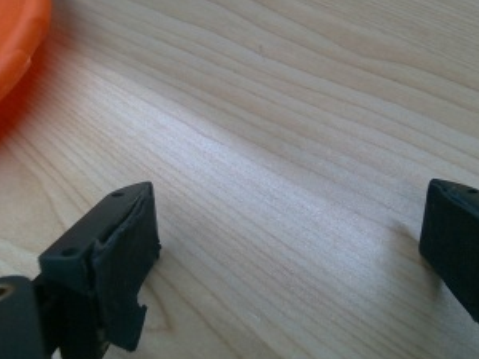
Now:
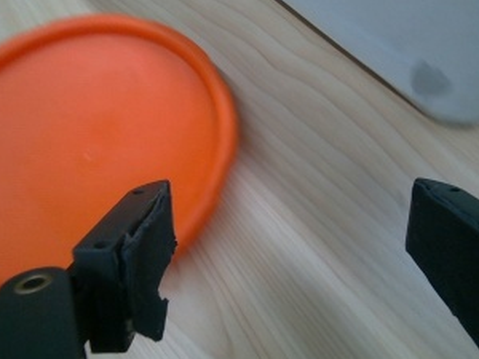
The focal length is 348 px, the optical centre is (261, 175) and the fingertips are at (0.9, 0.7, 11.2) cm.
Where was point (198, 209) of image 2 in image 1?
out of view
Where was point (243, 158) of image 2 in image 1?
[67, 44]
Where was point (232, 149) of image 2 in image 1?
[43, 8]
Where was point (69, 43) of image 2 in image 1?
out of view
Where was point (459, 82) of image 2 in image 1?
out of view
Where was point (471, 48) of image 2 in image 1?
out of view
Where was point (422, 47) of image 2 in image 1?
out of view
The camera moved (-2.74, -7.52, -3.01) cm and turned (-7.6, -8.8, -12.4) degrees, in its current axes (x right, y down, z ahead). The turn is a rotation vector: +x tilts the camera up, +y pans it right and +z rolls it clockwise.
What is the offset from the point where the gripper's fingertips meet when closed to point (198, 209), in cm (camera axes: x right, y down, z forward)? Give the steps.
Match in image 1: out of view, so can't triangulate
Depth ≈ 14.9 cm
Right of the camera = (x - centre x) · depth / focal length = (198 - 261) · 14.9 / 348 = -2.7 cm
Down from the camera = (y - centre y) · depth / focal length = (209 - 175) · 14.9 / 348 = 1.5 cm
Offset = (right, down, depth) - fingertips = (-2.7, 1.5, 14.9) - (0.9, 0.7, 11.2) = (-3.6, 0.8, 3.7) cm
Would the fingertips close on that exact spot? no
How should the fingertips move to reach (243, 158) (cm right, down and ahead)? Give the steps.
Match in image 1: (67, 44)
Lens distortion: small
With the camera's turn undone = (67, 44) rotated by (7.6, 8.8, 12.4) degrees = (158, -35)
Parallax in y = -35 - 158 = -193 px
Pixels from centre = -35 - 175 = -210 px
Depth = (focal length · move down - pixels from centre · move ahead) / parallax = (348 · (-7.52) - (-210) · (-3.01)) / (-193) = (-2616.96 - 632.1) / (-193) = -3249.06 / (-193) = 16.8 cm
Right of the camera = (x - centre x) · depth / focal length = (243 - 261) · 16.8 / 348 = -0.9 cm
Down from the camera = (y - centre y) · depth / focal length = (158 - 175) · 16.8 / 348 = -0.8 cm
Offset = (right, down, depth) - fingertips = (-0.9, -0.8, 16.8) - (0.9, 0.7, 11.2) = (-1.8, -1.5, 5.6) cm
Would the fingertips close on that exact spot? no
